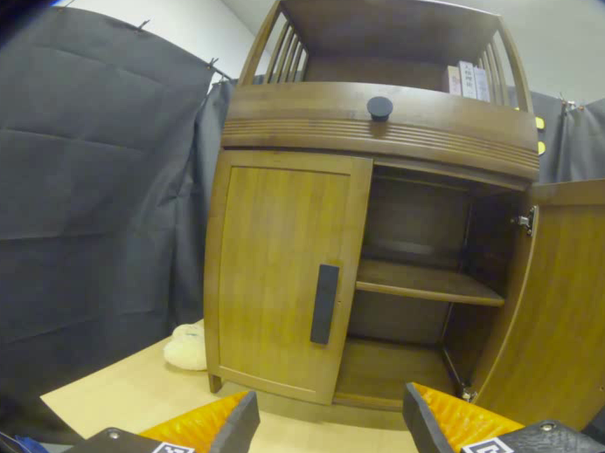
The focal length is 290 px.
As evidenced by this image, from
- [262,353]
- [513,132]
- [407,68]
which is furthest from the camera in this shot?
[407,68]

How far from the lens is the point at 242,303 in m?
0.51

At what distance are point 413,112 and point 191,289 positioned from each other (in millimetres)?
1226

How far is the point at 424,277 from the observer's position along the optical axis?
53.8cm

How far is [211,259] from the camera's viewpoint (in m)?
0.52

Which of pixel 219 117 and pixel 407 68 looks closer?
pixel 407 68

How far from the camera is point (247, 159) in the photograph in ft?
1.64

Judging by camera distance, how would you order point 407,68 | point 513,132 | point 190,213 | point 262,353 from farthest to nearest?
point 190,213
point 407,68
point 262,353
point 513,132

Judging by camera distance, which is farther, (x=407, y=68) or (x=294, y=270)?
(x=407, y=68)

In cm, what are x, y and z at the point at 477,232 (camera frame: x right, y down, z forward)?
(44.6, 0.9, 61.6)

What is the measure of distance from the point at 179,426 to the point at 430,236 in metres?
0.79

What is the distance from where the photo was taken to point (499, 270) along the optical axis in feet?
1.47

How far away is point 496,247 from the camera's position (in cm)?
48.6

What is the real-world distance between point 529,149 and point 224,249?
599 millimetres

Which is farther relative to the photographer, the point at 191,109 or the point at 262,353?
the point at 191,109

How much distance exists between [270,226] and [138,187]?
3.046 ft

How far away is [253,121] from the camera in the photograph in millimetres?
506

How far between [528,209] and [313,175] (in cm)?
38.1

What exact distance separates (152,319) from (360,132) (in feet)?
4.05

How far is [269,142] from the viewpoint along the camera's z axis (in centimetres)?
49.2

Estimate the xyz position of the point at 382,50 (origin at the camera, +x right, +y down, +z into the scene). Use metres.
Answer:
(0.248, -0.679, 0.732)

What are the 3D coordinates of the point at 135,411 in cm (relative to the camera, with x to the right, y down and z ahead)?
(-42.0, 48.5, 43.7)

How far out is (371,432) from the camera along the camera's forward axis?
466mm
